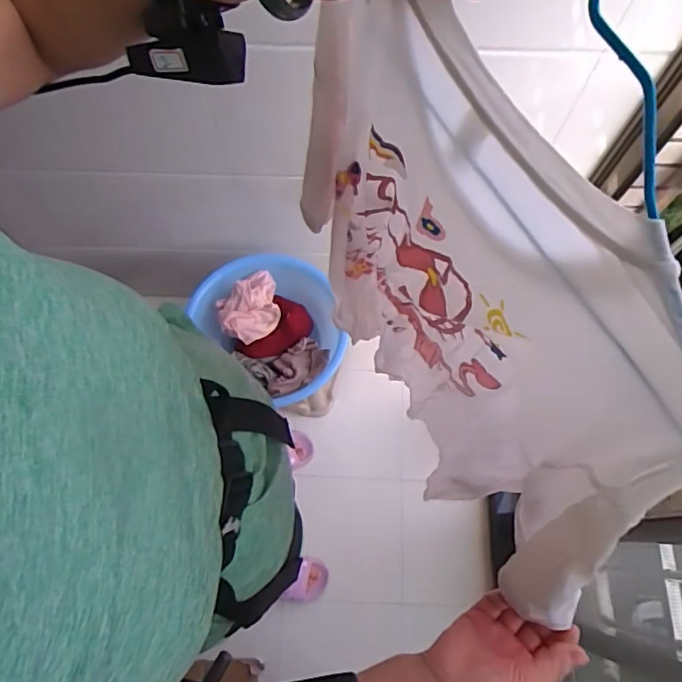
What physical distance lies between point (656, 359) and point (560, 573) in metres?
0.209

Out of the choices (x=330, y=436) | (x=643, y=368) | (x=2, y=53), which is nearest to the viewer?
(x=643, y=368)

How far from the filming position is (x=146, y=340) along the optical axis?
1.038 ft

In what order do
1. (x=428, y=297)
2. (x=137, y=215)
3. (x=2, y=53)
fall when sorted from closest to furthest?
(x=2, y=53) → (x=428, y=297) → (x=137, y=215)

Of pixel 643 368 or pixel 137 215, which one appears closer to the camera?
pixel 643 368

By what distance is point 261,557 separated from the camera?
17.86 inches

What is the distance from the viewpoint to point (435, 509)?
1326mm

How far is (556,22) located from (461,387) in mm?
544

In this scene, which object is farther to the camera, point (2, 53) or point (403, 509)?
point (403, 509)

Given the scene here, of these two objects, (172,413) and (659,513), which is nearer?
(172,413)

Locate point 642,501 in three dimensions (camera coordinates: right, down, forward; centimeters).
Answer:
(16.8, 9.0, 29.1)

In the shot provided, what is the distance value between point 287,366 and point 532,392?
800 mm

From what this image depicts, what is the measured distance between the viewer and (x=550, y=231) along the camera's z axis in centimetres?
27.4

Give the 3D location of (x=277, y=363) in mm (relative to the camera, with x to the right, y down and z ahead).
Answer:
(-142, 51, 1174)

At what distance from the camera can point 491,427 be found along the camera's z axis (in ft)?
1.694

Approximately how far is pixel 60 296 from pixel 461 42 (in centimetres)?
24.8

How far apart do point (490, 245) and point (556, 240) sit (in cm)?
6.5

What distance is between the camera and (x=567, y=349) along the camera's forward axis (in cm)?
31.4

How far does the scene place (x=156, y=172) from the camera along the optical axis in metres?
1.035

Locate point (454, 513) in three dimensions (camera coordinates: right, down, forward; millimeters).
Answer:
(284, 435, 1315)

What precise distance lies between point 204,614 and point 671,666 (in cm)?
79.5

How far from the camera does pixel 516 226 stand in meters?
0.299

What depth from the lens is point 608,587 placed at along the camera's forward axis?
3.991ft
